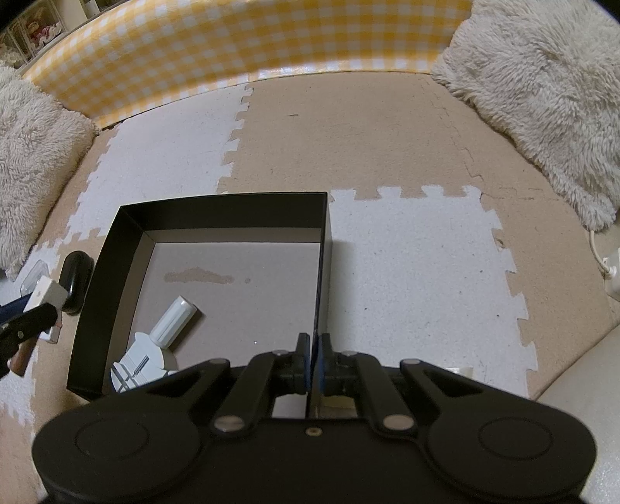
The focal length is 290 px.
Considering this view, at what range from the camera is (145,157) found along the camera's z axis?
0.360m

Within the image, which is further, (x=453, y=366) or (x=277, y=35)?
(x=277, y=35)

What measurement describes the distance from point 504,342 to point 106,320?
1.151 feet

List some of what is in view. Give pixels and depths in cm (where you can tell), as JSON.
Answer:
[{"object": "block", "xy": [49, 297]}, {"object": "foam mat", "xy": [407, 279], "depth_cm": 23.7}]

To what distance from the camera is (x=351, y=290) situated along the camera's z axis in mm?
239

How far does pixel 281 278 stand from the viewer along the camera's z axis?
0.808 ft

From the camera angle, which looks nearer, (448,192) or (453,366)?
(453,366)

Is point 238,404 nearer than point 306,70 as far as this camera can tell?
Yes

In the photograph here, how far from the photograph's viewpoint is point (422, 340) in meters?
0.213

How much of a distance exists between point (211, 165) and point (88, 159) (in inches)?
13.07

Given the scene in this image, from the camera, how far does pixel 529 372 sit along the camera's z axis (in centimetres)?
18.7

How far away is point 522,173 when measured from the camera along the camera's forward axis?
0.280 m

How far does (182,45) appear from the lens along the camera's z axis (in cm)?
31.9

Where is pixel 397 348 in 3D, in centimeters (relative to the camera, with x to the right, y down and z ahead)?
(6.3, 6.3, 21.3)

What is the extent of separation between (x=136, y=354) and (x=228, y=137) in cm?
29.0

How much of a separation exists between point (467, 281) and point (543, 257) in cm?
10.4

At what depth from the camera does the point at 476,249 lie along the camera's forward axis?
0.795ft

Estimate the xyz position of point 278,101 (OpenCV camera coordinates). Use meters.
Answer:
(-0.057, -0.248, 0.376)
